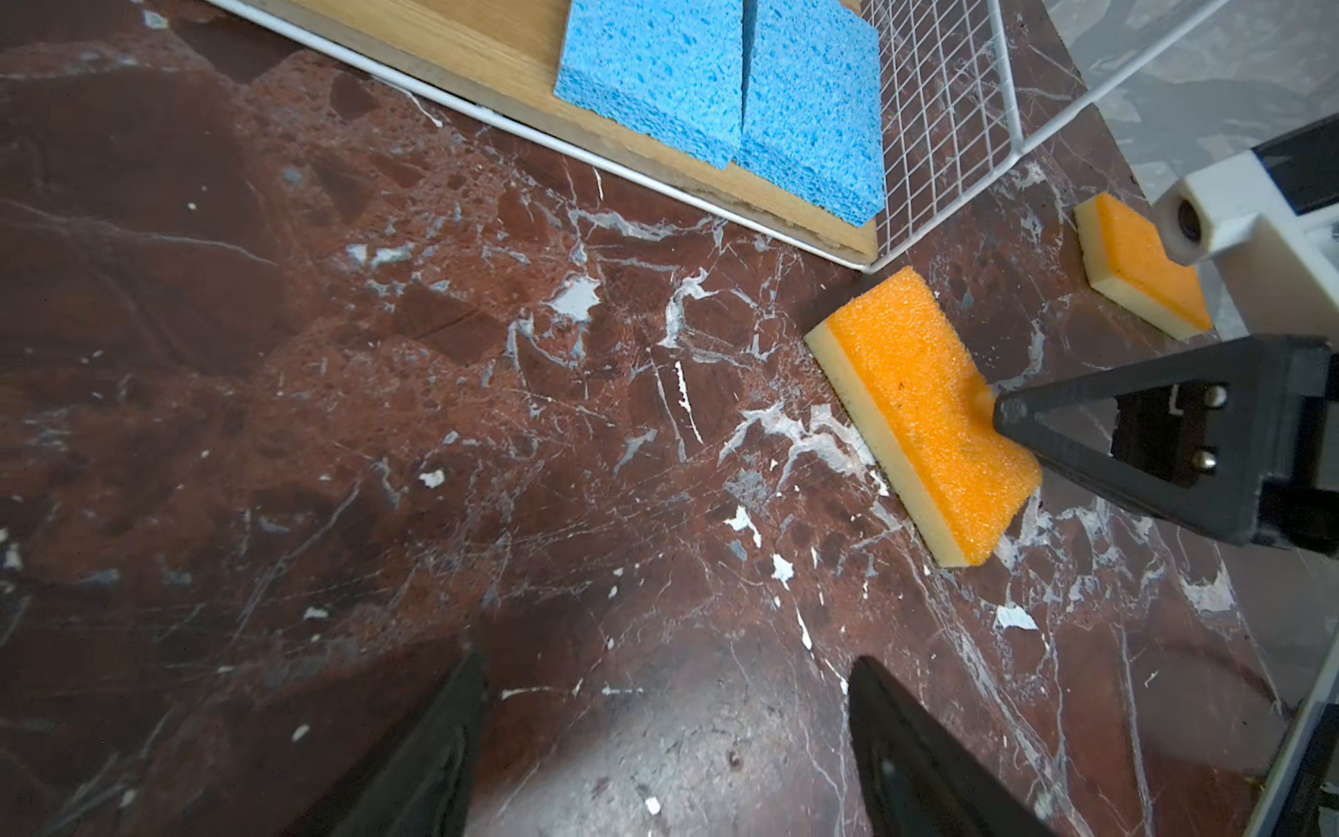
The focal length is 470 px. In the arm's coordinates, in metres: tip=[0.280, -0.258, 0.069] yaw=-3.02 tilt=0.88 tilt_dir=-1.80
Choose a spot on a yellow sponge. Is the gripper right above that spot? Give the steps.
Yellow sponge: pixel (890, 353)
Spot straight below the gripper: (587, 656)
Offset right in the picture ≈ 0.125 m
Offset up in the picture ≈ 0.112 m
Picture right, in the arm's axes = (cos(yaw), sin(yaw)) = (cos(-3.02), sin(-3.02)) = (-0.993, -0.121)
Picture up, in the arm's axes = (-sin(yaw), cos(yaw)) = (0.121, -0.993)
Move = offset right × picture right + offset up × picture up = 0.125 × (-0.993, -0.121) + 0.112 × (0.121, -0.993) = (-0.111, -0.126) m
New position = tip + move = (0.280, -0.258) + (-0.111, -0.126) = (0.169, -0.384) m
Length of the move = √((-0.111)² + (-0.126)²) = 0.168 m
Lined up (within 0.02 m)? 0.168 ≥ 0.02, so no
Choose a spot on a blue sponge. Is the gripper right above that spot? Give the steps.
Blue sponge: pixel (653, 56)
Spot straight below the gripper: (587, 656)
Offset right in the picture ≈ 0.006 m
Offset up in the picture ≈ 0.208 m
Picture right, in the arm's axes = (cos(yaw), sin(yaw)) = (cos(-3.02), sin(-3.02)) = (-0.993, -0.121)
Picture up, in the arm's axes = (-sin(yaw), cos(yaw)) = (0.121, -0.993)
Move = offset right × picture right + offset up × picture up = 0.006 × (-0.993, -0.121) + 0.208 × (0.121, -0.993) = (0.019, -0.207) m
New position = tip + move = (0.280, -0.258) + (0.019, -0.207) = (0.299, -0.465) m
Length of the move = √(0.019² + (-0.207)²) = 0.208 m
Lined up (within 0.02 m)? 0.208 ≥ 0.02, so no
